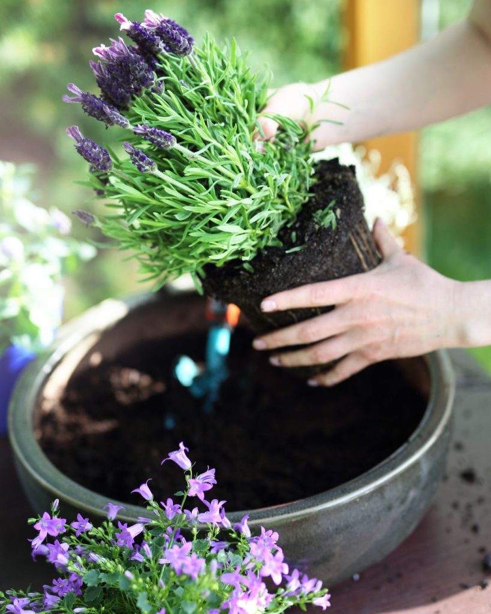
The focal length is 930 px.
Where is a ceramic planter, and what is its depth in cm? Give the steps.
Location: (301, 523)
Edges: (18, 385), (430, 502)
Size in pixels = sqrt((430 - 18)**2 + (502 - 385)**2) = 428 px
True size ~ 36.2 cm
Depth = focal length * true size / size in pixels = 930 * 36.2 / 428 = 78.7 cm
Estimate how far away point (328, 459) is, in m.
0.912
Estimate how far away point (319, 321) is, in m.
0.851
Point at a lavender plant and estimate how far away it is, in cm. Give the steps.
Location: (189, 150)
Edges: (123, 15), (246, 265)
Size in pixels = sqrt((246 - 123)**2 + (265 - 15)**2) = 279 px
True size ~ 23.0 cm
Depth = focal length * true size / size in pixels = 930 * 23.0 / 279 = 76.7 cm
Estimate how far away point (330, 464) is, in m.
0.902
